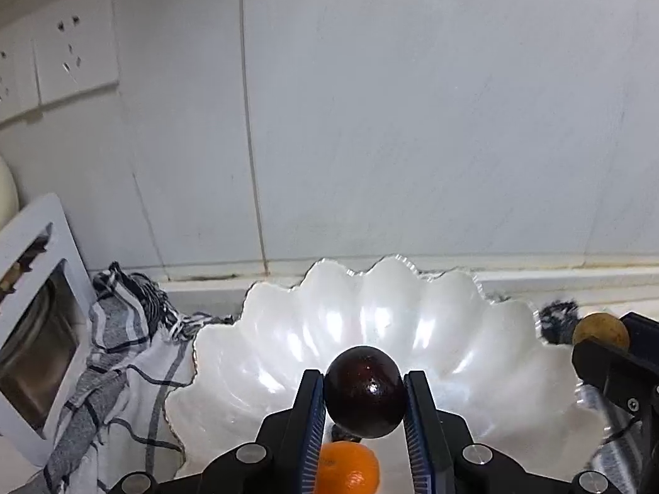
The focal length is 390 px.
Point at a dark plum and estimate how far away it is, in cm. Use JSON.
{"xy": [366, 392], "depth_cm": 11.0}
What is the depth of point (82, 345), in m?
0.30
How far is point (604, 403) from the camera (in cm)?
28.4
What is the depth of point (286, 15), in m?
0.23
